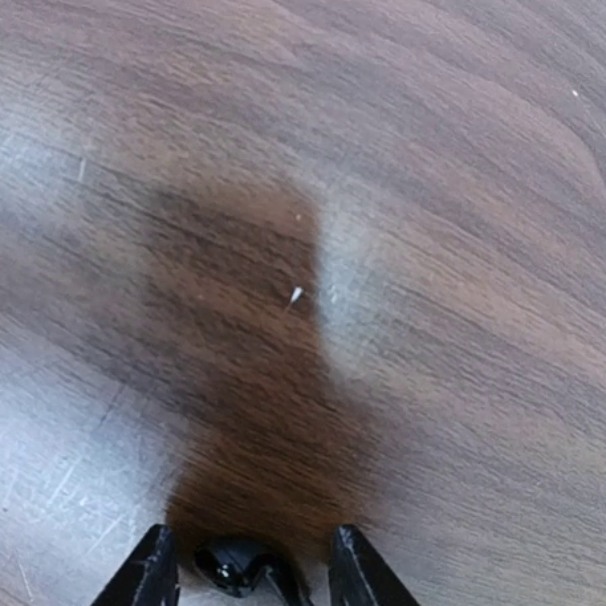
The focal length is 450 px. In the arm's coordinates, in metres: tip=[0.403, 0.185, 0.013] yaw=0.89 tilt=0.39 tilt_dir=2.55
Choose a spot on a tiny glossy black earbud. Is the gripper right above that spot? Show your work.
Tiny glossy black earbud: pixel (234, 562)
Spot straight below the gripper: (252, 549)
Offset right in the image: about -0.004 m
Offset up in the image: about -0.002 m
Image right, in the arm's axes = (cos(yaw), sin(yaw)) = (cos(0.89), sin(0.89)) = (0.629, 0.777)
Image up, in the arm's axes = (-sin(yaw), cos(yaw)) = (-0.777, 0.629)
Move = offset right * image right + offset up * image up = -0.004 * (0.629, 0.777) + (-0.002) * (-0.777, 0.629) = (-0.001, -0.004) m
Goal = tip + move = (0.403, 0.185) + (-0.001, -0.004) = (0.402, 0.181) m
Distance to move = sqrt((-0.001)^2 + (-0.004)^2) = 0.004 m
Lined up (within 0.02 m)? 0.004 < 0.02, so yes
